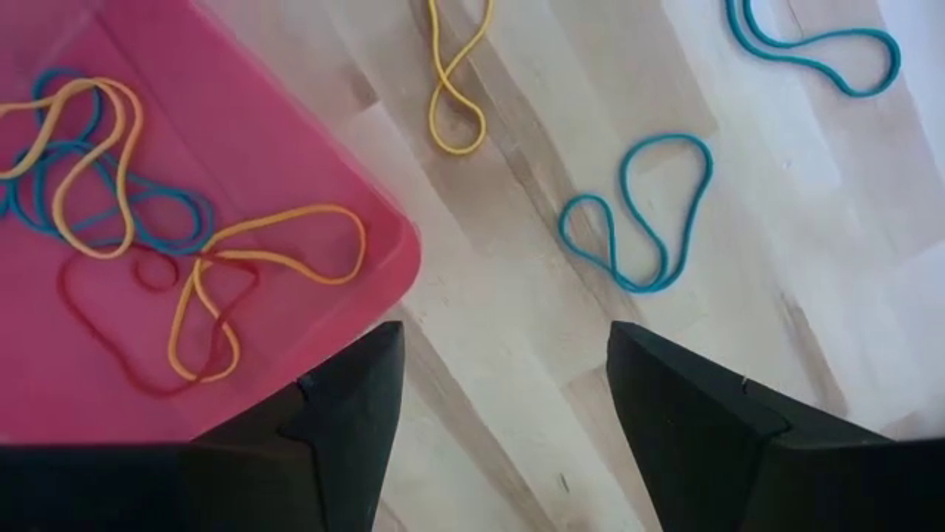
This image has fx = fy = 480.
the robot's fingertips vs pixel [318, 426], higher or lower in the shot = higher
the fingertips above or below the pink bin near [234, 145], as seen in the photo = below
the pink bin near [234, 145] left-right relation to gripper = left
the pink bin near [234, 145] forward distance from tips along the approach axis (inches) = 5.2
